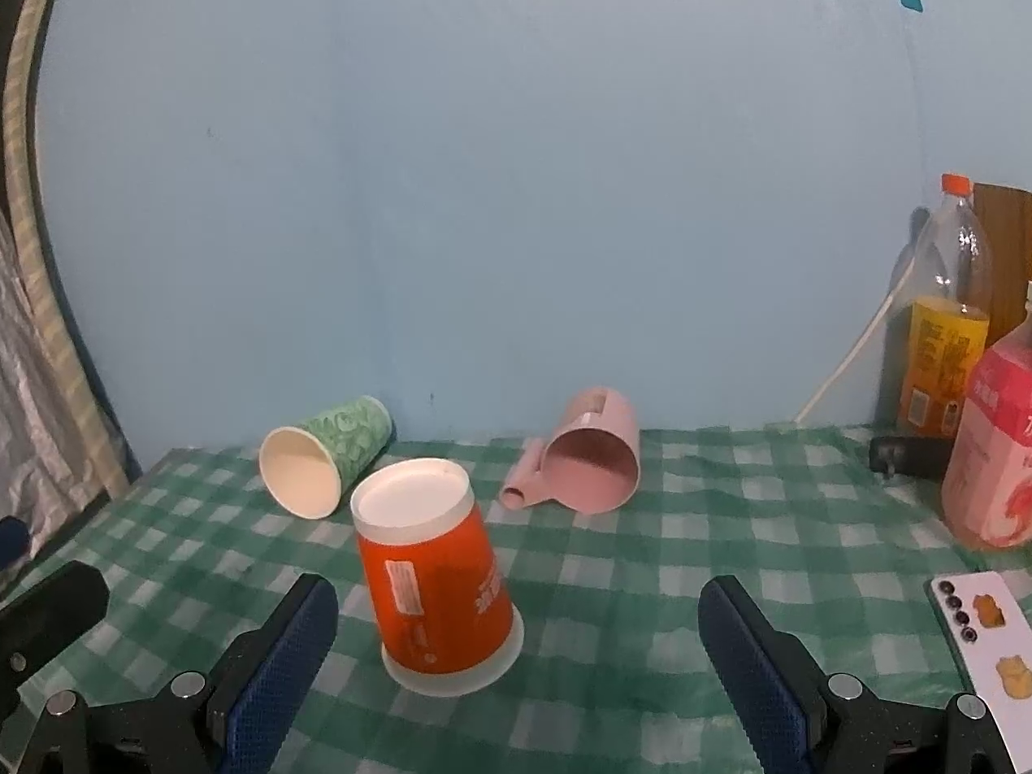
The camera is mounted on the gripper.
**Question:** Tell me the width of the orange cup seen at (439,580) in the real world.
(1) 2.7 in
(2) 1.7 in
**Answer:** 1

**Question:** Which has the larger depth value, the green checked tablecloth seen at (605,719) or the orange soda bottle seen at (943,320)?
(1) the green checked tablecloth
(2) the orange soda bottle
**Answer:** 2

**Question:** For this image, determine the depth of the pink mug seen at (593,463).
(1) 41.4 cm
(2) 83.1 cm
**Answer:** 1

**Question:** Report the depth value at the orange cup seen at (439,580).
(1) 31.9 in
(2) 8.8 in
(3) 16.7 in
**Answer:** 2

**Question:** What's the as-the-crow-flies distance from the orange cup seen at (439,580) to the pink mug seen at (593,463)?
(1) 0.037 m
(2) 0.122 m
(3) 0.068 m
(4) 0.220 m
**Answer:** 4

